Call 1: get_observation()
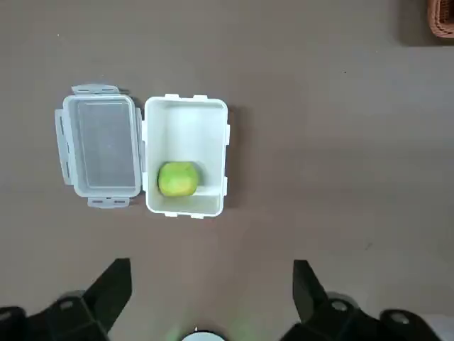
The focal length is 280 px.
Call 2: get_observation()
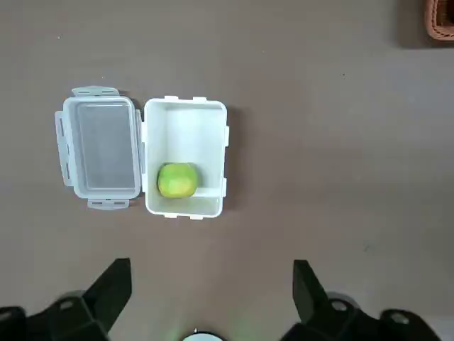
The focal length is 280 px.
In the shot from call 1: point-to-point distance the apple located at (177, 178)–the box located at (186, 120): 135 millimeters.
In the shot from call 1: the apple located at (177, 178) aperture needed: 79 millimeters.
